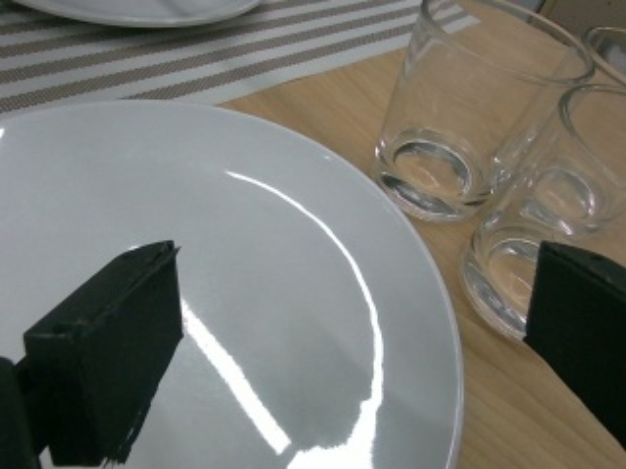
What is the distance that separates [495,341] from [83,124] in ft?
0.642

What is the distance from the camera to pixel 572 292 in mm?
82

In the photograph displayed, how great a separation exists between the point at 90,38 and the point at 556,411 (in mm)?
308

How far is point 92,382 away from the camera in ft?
0.204

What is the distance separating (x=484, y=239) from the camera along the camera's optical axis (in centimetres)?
17.8

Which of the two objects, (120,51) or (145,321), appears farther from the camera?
(120,51)

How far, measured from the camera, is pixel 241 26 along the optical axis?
11.84 inches

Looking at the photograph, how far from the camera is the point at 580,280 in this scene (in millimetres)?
80

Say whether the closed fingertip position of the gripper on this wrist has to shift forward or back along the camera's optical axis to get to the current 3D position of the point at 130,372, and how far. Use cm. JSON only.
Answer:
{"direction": "back", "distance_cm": 4.0}

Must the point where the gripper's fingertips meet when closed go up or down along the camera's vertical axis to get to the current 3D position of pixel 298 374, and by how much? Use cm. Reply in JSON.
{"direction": "down", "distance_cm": 4.2}

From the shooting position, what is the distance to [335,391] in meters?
0.145

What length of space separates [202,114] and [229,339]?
103 mm

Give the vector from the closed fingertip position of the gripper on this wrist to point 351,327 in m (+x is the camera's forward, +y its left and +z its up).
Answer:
(0.048, -0.004, -0.029)

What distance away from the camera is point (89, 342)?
0.061 meters

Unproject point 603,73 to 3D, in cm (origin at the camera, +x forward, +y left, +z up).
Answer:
(16.7, -11.6, 6.5)

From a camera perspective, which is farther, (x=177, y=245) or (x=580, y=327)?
(x=177, y=245)

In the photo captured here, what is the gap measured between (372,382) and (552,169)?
93 mm

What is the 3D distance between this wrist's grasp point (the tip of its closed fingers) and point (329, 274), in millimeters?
61

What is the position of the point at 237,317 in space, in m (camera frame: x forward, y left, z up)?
(0.158, 0.028, -0.031)

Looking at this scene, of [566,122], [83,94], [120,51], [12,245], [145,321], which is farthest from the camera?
[120,51]

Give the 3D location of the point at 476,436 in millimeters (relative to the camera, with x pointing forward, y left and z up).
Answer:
(150, -58, -72)

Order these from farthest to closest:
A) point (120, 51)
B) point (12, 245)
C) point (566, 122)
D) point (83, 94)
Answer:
point (120, 51)
point (83, 94)
point (12, 245)
point (566, 122)

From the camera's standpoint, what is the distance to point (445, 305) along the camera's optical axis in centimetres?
15.2

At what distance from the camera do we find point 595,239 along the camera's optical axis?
0.429 ft

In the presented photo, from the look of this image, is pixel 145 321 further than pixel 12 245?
No

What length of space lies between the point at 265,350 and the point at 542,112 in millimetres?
136

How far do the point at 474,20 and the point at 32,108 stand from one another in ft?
0.712
